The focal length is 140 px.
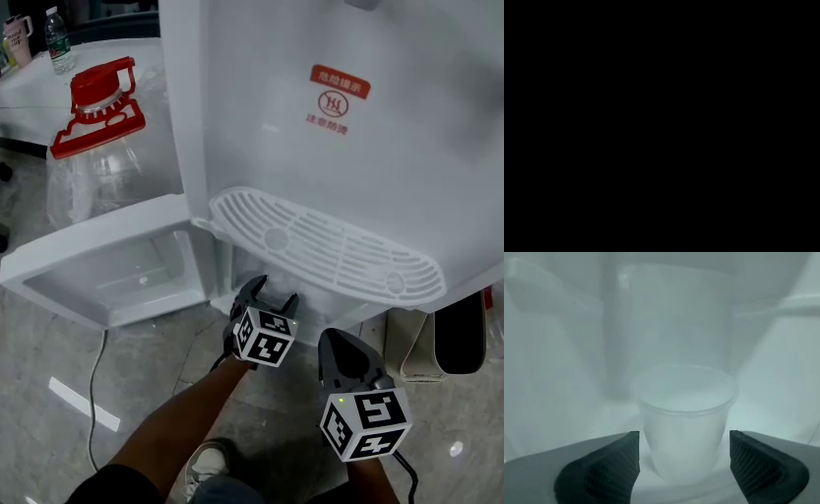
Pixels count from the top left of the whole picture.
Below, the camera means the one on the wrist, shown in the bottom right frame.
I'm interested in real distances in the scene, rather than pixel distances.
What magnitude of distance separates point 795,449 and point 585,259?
0.856ft

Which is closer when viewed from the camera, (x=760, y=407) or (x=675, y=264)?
(x=675, y=264)

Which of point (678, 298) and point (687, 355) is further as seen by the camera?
point (687, 355)

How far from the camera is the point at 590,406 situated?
0.205 metres

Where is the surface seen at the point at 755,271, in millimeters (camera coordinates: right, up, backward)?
(143, 171, -151)

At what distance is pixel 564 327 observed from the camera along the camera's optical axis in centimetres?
15.6

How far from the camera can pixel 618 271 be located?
15.3 cm

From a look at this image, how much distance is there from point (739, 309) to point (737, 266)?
71mm

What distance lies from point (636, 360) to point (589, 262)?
0.147 meters

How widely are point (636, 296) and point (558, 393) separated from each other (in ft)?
0.559

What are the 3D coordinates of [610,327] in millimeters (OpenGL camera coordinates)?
(-72, 67, -179)

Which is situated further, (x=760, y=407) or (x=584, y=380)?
(x=760, y=407)

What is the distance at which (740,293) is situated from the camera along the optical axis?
0.173 meters

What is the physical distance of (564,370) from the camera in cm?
17.5

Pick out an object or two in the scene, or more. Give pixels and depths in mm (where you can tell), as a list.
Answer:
- translucent white plastic cup [685,426]
- white cabinet [667,269]: 158 mm

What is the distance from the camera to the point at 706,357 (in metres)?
0.216

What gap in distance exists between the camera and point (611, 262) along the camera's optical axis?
5.77 inches

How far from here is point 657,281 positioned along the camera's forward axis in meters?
0.164
